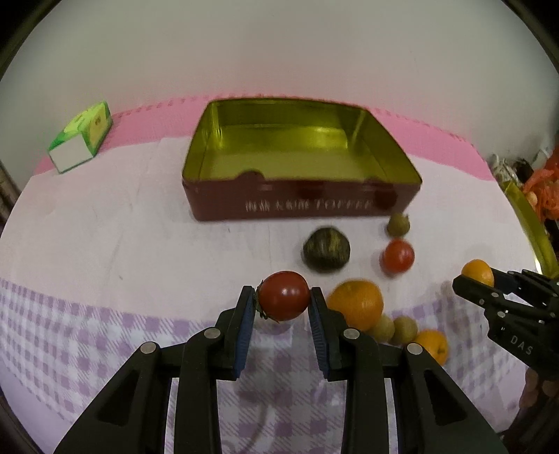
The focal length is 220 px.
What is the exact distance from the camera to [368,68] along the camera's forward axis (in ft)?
1.012

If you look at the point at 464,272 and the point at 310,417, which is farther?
the point at 464,272

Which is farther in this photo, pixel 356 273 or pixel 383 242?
pixel 383 242

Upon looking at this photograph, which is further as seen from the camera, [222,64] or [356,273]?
[222,64]

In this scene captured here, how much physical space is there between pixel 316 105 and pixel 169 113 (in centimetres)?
26.2

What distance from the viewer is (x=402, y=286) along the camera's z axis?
0.577 ft

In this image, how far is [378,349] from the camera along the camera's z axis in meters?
0.066

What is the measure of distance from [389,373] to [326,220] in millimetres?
160

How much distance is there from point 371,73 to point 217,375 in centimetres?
50.5

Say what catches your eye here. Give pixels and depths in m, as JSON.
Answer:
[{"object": "small round red tomato", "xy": [284, 296], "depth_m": 0.105}]

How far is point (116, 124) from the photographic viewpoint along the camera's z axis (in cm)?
29.9

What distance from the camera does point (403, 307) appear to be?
16.5 cm

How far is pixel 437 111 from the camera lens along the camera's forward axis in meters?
0.365

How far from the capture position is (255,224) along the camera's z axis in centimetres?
19.8

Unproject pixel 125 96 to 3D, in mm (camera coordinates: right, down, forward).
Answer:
(-339, -305, 299)

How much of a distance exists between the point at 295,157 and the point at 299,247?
129 mm

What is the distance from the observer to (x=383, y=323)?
0.136 meters

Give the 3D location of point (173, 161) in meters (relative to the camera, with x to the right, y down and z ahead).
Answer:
(-0.138, -0.096, 0.239)
